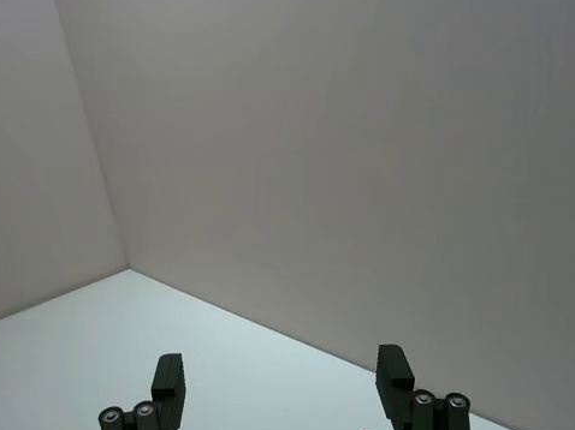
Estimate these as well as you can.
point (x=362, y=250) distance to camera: 479 millimetres.
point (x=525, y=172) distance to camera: 340 millimetres.
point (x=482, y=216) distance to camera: 375 millimetres.
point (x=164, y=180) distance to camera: 725 millimetres.
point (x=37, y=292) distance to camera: 823 millimetres.
